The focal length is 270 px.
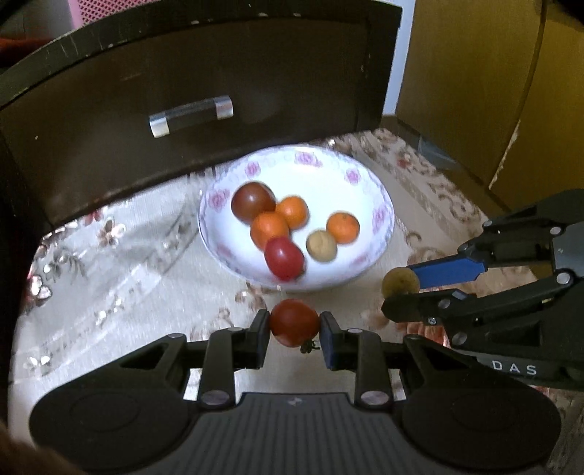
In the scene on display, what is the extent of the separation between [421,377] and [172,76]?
303 millimetres

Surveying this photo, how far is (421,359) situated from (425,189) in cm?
28.6

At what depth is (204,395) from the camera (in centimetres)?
6.1

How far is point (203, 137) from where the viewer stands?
282 millimetres

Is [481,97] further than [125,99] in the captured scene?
Yes

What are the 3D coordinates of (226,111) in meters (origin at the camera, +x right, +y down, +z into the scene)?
(-0.071, -0.150, 0.254)

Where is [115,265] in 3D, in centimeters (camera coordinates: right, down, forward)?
(-18.2, 1.2, 23.5)

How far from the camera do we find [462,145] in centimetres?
64.0

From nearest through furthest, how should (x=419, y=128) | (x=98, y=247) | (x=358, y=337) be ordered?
(x=358, y=337) < (x=98, y=247) < (x=419, y=128)

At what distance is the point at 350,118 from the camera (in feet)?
1.129

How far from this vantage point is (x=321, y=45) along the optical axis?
24.6 centimetres

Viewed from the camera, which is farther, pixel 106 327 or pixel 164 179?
pixel 164 179

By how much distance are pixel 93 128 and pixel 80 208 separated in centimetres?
10.8

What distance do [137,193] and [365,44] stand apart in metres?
0.339

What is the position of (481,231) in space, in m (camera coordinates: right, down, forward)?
(0.223, -0.026, 0.268)

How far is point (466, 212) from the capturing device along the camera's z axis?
285 mm

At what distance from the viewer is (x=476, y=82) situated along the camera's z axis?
49.9 cm

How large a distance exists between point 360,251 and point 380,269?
27mm

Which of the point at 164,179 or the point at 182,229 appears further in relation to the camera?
the point at 164,179

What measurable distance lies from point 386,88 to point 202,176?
0.281m

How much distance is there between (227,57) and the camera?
0.723 ft

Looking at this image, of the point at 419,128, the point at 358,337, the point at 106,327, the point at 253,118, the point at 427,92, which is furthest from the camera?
the point at 419,128

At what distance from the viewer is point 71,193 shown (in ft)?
0.787
